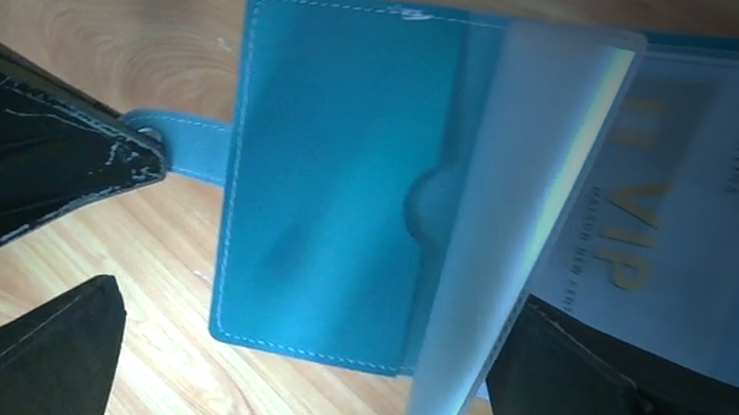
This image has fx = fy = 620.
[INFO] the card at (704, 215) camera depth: 14.9 cm.
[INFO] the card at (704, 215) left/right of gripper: Right.
